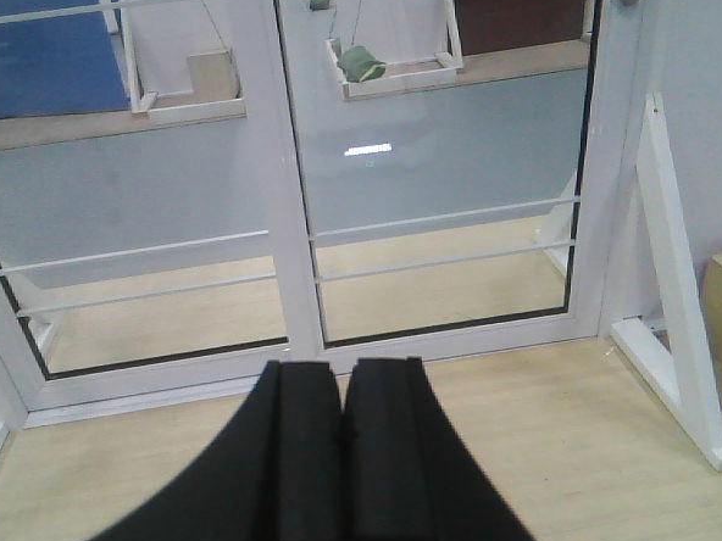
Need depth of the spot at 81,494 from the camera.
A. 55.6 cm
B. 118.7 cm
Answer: B
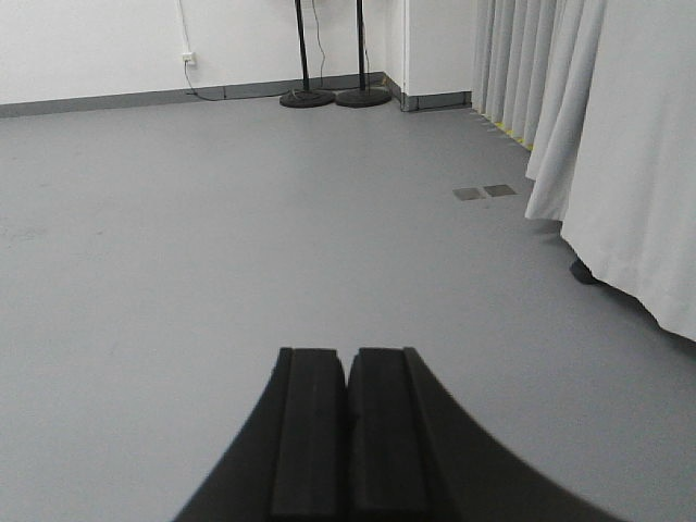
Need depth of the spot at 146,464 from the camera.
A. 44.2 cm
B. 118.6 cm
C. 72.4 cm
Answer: B
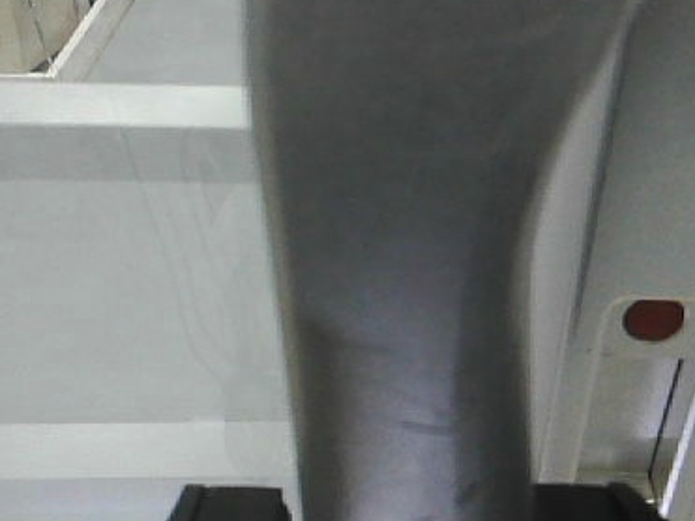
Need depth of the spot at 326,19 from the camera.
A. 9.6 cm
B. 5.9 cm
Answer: B
